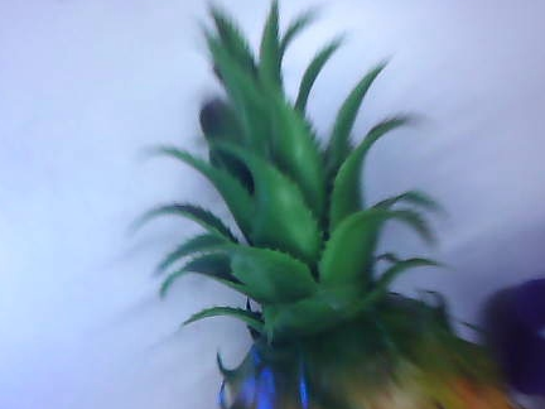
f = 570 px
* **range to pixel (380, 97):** 245 mm.
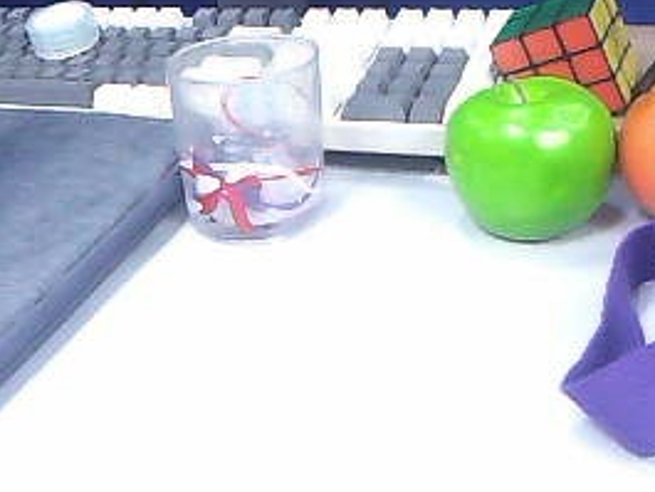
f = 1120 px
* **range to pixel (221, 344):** 494 mm.
